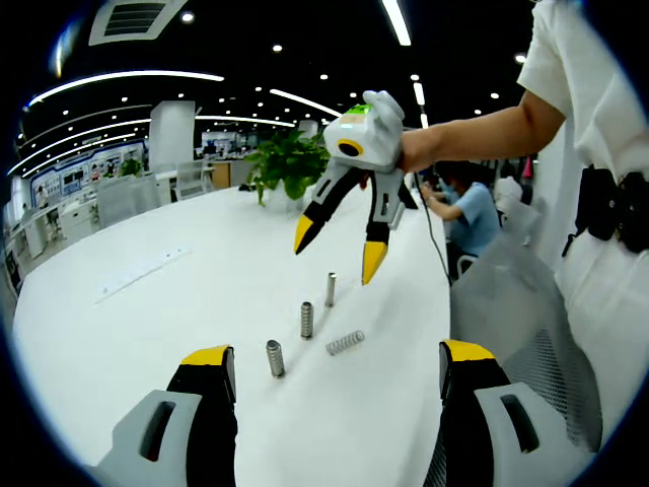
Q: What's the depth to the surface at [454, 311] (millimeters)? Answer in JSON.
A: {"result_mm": 350}
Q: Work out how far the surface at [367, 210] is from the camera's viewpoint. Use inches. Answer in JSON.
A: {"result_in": 34.5}
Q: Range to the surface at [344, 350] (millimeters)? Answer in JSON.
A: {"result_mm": 257}
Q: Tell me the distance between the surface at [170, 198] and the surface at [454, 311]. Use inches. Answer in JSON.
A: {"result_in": 126.1}
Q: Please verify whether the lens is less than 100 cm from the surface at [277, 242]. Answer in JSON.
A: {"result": true}
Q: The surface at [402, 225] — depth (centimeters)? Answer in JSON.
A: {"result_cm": 74.2}
